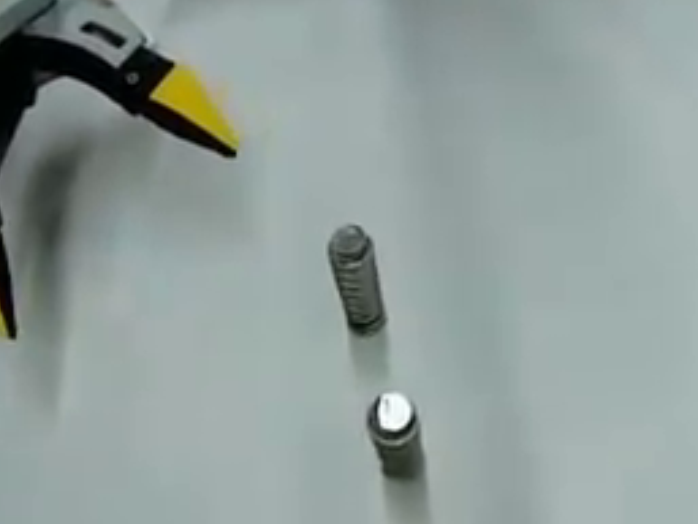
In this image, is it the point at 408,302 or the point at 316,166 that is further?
the point at 316,166

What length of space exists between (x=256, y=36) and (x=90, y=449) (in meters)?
0.289

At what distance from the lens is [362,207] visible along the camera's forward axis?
0.916 feet

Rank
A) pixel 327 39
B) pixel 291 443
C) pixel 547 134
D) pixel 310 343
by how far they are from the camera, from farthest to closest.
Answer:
pixel 327 39 → pixel 547 134 → pixel 310 343 → pixel 291 443

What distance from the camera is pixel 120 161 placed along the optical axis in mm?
330

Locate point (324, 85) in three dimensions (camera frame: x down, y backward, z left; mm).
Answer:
(-108, -339, 16)

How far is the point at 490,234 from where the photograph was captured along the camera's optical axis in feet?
0.857

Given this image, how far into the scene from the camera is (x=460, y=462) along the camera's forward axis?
0.667 ft

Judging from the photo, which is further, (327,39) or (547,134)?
(327,39)

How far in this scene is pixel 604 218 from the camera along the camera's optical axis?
26.1 centimetres

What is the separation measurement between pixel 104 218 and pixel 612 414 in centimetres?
27.4

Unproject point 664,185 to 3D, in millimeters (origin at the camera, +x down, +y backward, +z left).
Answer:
(-49, -271, -161)

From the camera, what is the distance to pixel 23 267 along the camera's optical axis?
0.297 metres

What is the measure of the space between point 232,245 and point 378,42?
6.92 inches

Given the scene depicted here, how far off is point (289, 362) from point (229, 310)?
0.131ft

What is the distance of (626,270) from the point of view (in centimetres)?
24.3

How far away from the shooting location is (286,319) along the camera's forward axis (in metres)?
0.249

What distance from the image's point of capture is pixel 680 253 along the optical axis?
0.806ft

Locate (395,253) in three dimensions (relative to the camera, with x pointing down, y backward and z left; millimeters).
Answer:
(-4, -261, -21)

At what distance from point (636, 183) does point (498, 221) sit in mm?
82

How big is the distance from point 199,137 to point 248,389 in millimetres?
112

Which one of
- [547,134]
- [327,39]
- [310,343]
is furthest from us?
[327,39]

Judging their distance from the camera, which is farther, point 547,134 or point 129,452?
point 547,134
